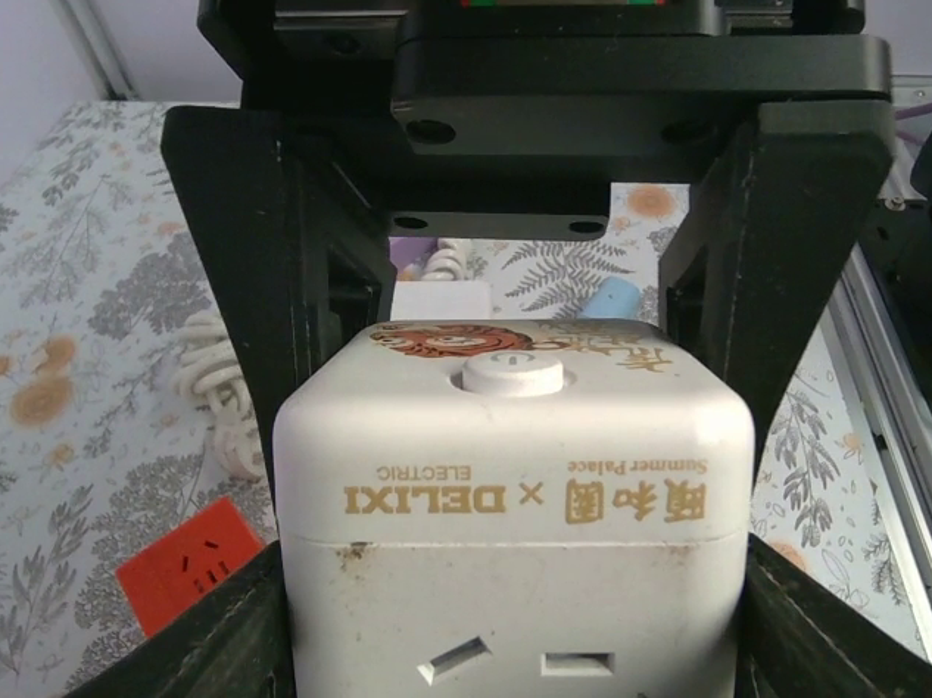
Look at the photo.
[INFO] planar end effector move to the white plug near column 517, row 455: 0.0 cm right and 3.2 cm up
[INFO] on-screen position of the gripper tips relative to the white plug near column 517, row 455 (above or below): below
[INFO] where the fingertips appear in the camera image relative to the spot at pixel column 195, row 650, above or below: above
